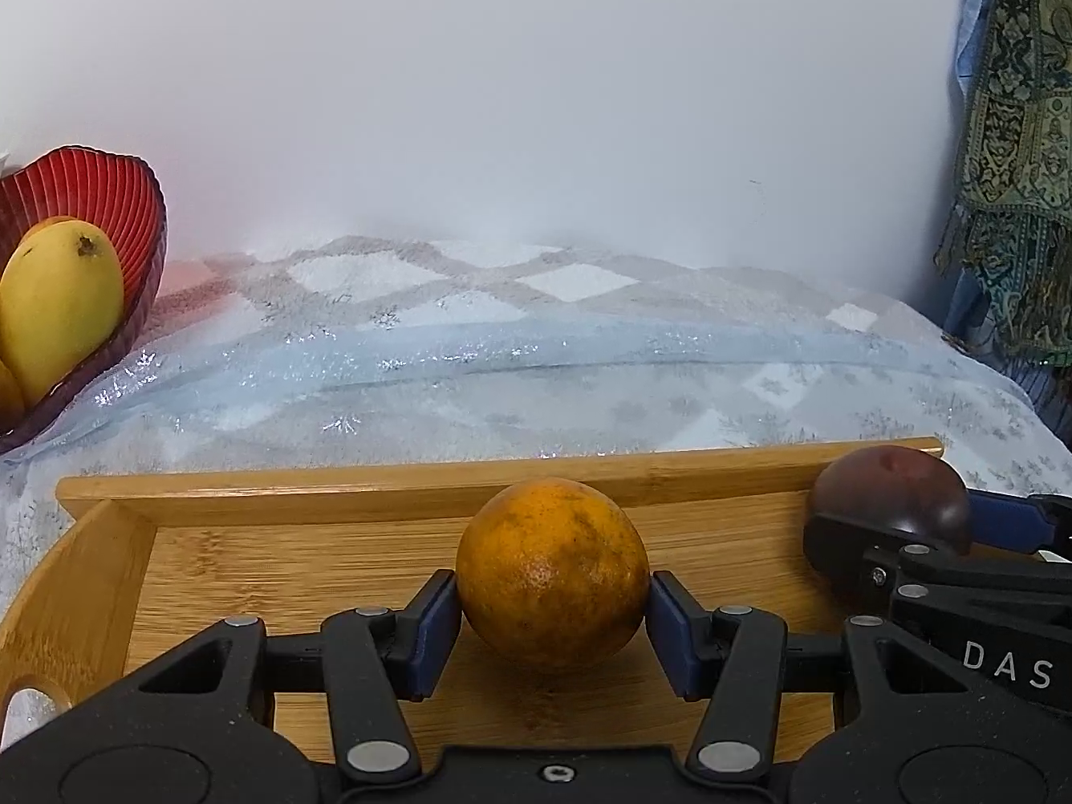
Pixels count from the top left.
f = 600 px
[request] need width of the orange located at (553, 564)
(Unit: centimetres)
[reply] 4.6 cm
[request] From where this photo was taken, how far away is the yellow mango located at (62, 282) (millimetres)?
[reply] 199 mm
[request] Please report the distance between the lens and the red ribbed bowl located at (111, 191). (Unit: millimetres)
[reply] 269 mm
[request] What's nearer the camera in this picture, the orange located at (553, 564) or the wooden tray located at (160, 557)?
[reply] the orange
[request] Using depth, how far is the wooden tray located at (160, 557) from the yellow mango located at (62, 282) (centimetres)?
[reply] 14.6 cm
